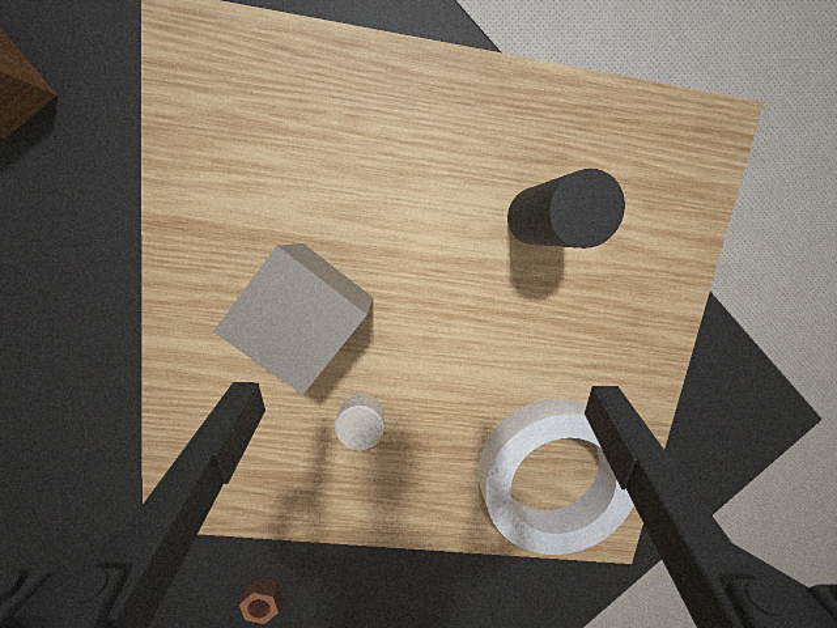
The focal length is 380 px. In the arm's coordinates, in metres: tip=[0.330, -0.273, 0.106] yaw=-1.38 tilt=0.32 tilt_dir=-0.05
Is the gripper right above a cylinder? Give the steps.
Cylinder: pixel (360, 421)
Going straight down, the gripper lands at: (407, 308)
Gap right in the image: about -0.032 m
Gap up in the image: about -0.071 m
Image right, in the arm's axes = (cos(yaw), sin(yaw)) = (cos(-1.38), sin(-1.38)) = (0.190, -0.982)
Image up, in the arm's axes = (-sin(yaw), cos(yaw)) = (0.982, 0.190)
Move = gap right * image right + gap up * image up = -0.032 * (0.190, -0.982) + (-0.071) * (0.982, 0.190) = (-0.076, 0.018) m
Goal = tip + move = (0.330, -0.273) + (-0.076, 0.018) = (0.254, -0.255) m
Length of the move = sqrt((-0.076)^2 + 0.018^2) = 0.078 m
Lined up (within 0.02 m)? 0.078 >= 0.02, so no
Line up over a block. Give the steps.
Block: pixel (294, 314)
Going straight down, the gripper lands at: (407, 308)
Gap right in the image: about -0.060 m
Gap up in the image: about 0.009 m
Image right, in the arm's axes = (cos(yaw), sin(yaw)) = (cos(-1.38), sin(-1.38)) = (0.190, -0.982)
Image up, in the arm's axes = (-sin(yaw), cos(yaw)) = (0.982, 0.190)
Move = gap right * image right + gap up * image up = -0.060 * (0.190, -0.982) + 0.009 * (0.982, 0.190) = (-0.003, 0.061) m
Goal = tip + move = (0.330, -0.273) + (-0.003, 0.061) = (0.327, -0.212) m
Length of the move = sqrt((-0.003)^2 + 0.061^2) = 0.061 m
Already lined up (within 0.02 m)? 0.061 >= 0.02, so no
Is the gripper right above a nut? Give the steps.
Nut: pixel (259, 607)
Going straight down, the gripper lands at: (407, 308)
Gap right in the image: about -0.116 m
Gap up in the image: about -0.234 m
Image right, in the arm's axes = (cos(yaw), sin(yaw)) = (cos(-1.38), sin(-1.38)) = (0.190, -0.982)
Image up, in the arm's axes = (-sin(yaw), cos(yaw)) = (0.982, 0.190)
Move = gap right * image right + gap up * image up = -0.116 * (0.190, -0.982) + (-0.234) * (0.982, 0.190) = (-0.252, 0.069) m
Goal = tip + move = (0.330, -0.273) + (-0.252, 0.069) = (0.078, -0.204) m
Length of the move = sqrt((-0.252)^2 + 0.069^2) = 0.261 m
Lined up (within 0.02 m)? 0.261 >= 0.02, so no
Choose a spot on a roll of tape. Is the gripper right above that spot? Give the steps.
Roll of tape: pixel (560, 522)
Going straight down, the gripper lands at: (407, 308)
Gap right in the image: about 0.113 m
Gap up in the image: about -0.161 m
Image right, in the arm's axes = (cos(yaw), sin(yaw)) = (cos(-1.38), sin(-1.38)) = (0.190, -0.982)
Image up, in the arm's axes = (-sin(yaw), cos(yaw)) = (0.982, 0.190)
Move = gap right * image right + gap up * image up = 0.113 * (0.190, -0.982) + (-0.161) * (0.982, 0.190) = (-0.137, -0.142) m
Goal = tip + move = (0.330, -0.273) + (-0.137, -0.142) = (0.193, -0.415) m
Length of the move = sqrt((-0.137)^2 + (-0.142)^2) = 0.197 m
Lined up (within 0.02 m)? 0.197 >= 0.02, so no
